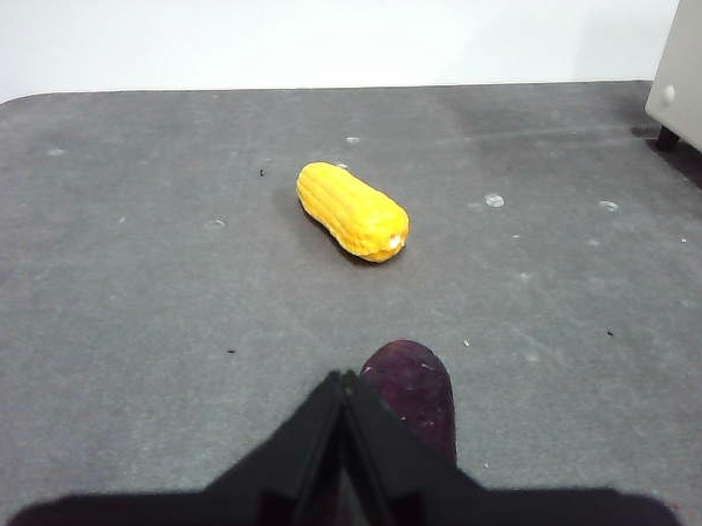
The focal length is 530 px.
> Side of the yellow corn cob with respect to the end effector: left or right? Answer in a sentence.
The answer is right.
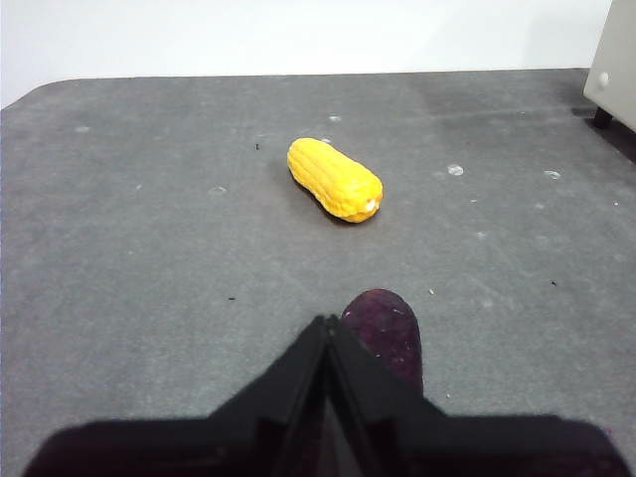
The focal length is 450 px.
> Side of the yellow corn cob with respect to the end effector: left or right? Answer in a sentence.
The answer is right.
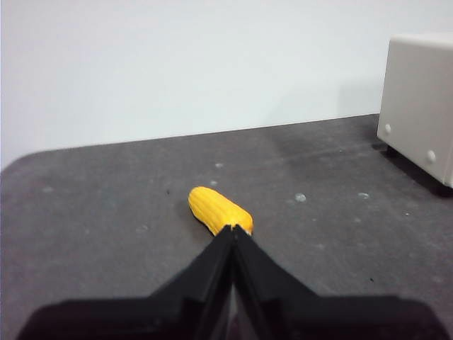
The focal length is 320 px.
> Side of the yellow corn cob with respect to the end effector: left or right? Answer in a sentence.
The answer is left.
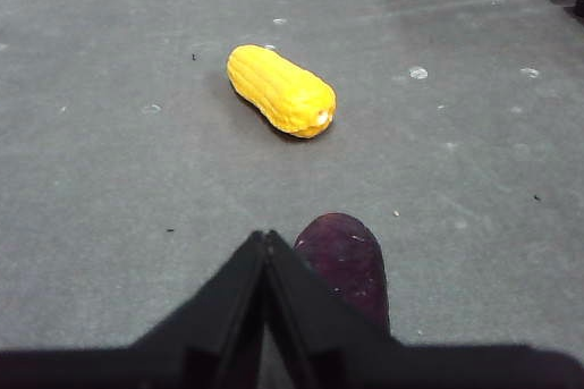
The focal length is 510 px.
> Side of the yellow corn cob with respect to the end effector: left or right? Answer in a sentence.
The answer is right.
